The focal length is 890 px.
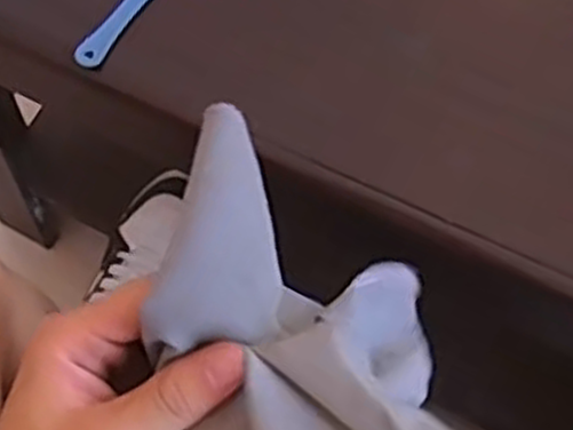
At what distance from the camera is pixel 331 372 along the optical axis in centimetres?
28.7

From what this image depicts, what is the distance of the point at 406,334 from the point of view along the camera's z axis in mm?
356

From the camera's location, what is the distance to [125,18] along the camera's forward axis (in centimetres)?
60.5

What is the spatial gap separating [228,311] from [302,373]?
3.4cm

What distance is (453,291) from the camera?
817mm

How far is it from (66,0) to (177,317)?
70.0 centimetres

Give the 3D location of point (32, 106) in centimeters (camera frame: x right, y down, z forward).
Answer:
(-27.8, -11.8, 95.3)

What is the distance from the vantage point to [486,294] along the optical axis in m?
0.826

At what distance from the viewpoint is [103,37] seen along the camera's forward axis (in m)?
0.594

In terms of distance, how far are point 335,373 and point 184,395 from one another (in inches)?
2.00

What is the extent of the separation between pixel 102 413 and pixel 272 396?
6.0 centimetres

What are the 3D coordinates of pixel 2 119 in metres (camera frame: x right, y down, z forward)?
(-0.301, -0.101, 0.921)

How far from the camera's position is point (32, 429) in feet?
0.991

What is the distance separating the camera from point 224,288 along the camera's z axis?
30.2 cm

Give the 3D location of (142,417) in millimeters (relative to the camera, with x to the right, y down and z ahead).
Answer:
(-48, 67, 295)

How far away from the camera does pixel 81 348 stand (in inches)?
12.08
